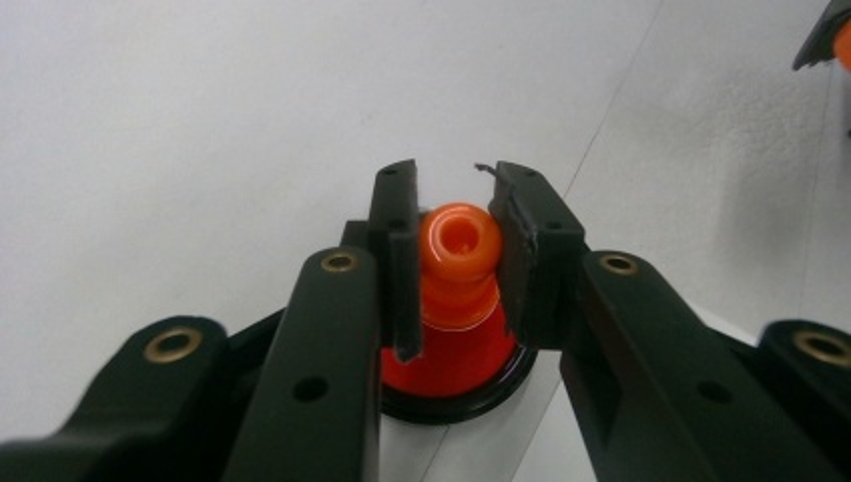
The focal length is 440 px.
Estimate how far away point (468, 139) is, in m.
0.182
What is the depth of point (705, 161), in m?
0.187
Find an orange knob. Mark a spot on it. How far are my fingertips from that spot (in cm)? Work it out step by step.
Where the fingertips would meet: pixel (444, 222), depth ~ 10.8 cm
Orange knob: pixel (458, 229), depth ~ 10.0 cm
Forward = object depth - fingertip depth = 10.0 - 10.8 = -0.8 cm
Right of the fingertips ~ 0.3 cm
Down from the fingertips ~ 0.2 cm
Total distance = sqrt(forward**2 + right**2 + down**2) = sqrt((-0.8)**2 + 0.3**2 + 0.2**2) = 0.9 cm
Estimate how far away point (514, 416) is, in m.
0.130
